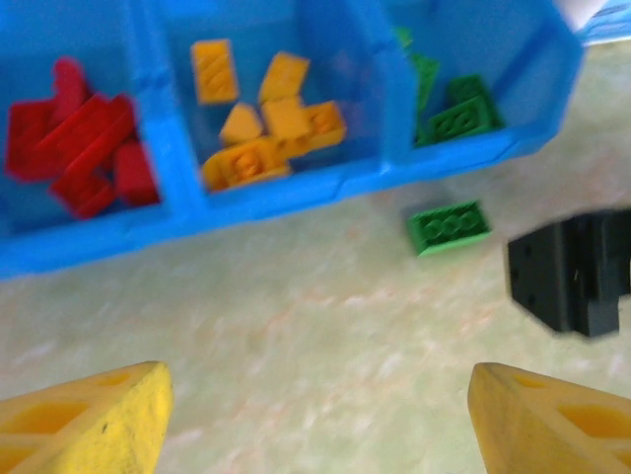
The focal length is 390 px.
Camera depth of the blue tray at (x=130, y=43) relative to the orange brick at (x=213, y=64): closer.
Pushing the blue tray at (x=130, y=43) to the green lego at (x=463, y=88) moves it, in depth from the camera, farther
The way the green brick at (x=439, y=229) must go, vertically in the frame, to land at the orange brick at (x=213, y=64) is up.
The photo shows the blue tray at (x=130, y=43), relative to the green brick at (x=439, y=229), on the left.
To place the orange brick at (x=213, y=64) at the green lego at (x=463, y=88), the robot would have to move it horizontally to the right in the image.
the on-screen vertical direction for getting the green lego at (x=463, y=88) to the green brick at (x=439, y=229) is down
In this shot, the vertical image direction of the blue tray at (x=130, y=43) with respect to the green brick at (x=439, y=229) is up.
